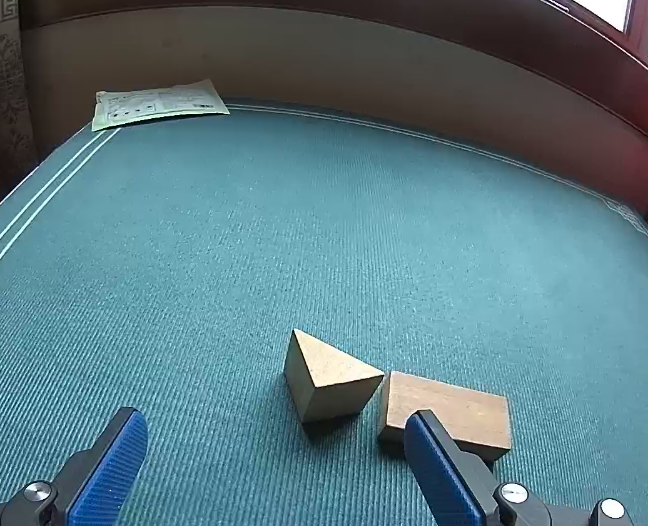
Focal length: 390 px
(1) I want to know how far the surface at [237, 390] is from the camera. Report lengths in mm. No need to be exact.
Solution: 153 mm.
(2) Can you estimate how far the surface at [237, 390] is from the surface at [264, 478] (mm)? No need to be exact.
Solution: 41 mm.
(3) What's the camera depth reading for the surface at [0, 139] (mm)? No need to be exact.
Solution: 422 mm.
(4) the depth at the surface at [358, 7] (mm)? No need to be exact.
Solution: 412 mm.
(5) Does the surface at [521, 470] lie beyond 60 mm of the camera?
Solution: Yes.
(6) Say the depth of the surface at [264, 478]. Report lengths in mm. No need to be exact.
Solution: 127 mm.
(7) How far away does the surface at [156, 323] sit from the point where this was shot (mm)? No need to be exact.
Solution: 171 mm.
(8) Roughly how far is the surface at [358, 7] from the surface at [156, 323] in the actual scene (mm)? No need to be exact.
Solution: 449 mm.
